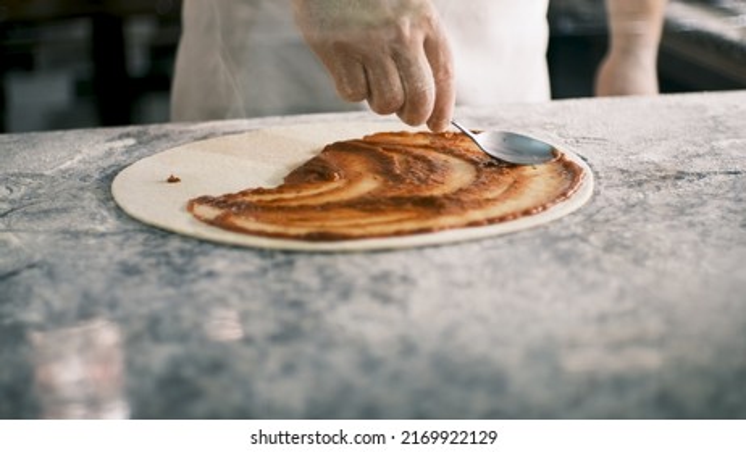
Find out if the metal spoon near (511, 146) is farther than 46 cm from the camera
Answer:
Yep
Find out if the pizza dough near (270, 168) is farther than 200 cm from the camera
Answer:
Nope
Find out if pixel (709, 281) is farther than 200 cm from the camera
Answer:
Nope
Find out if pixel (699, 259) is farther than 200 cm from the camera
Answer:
Nope
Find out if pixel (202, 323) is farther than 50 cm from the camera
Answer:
Yep
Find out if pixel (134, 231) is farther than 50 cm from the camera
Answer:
Yep
